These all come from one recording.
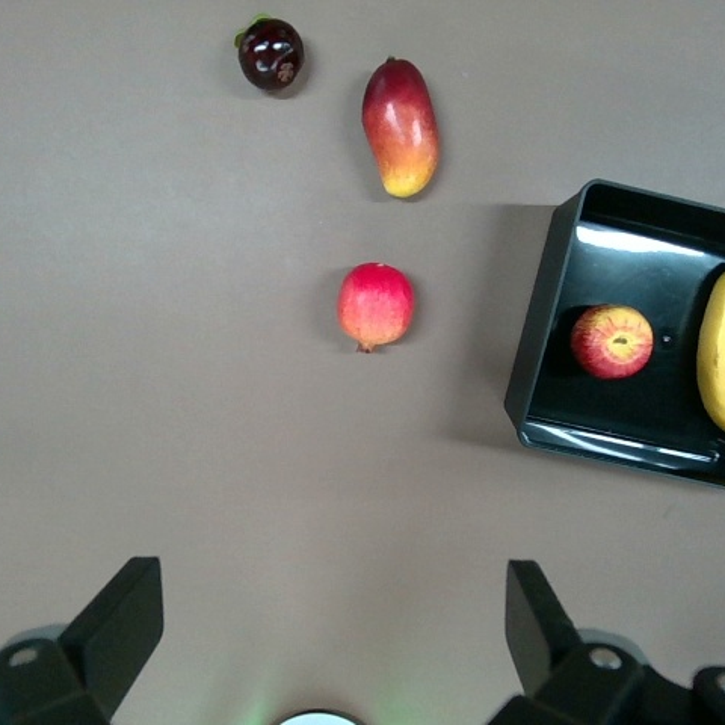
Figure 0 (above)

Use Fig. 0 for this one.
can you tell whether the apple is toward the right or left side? right
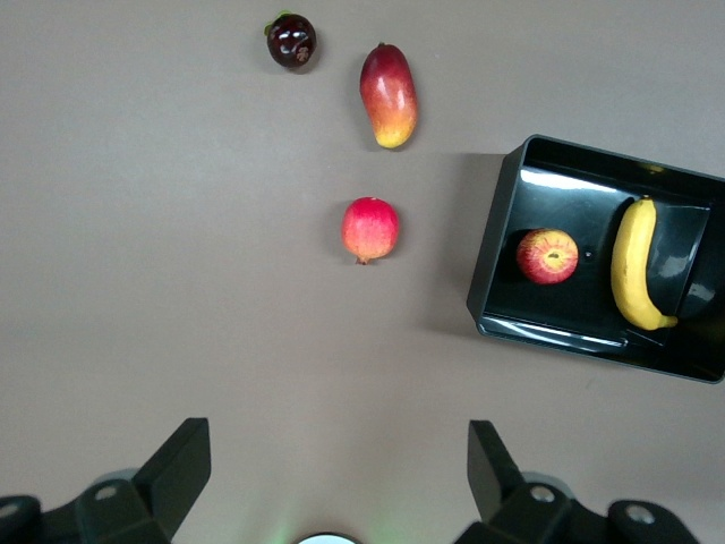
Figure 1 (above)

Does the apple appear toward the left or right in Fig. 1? right
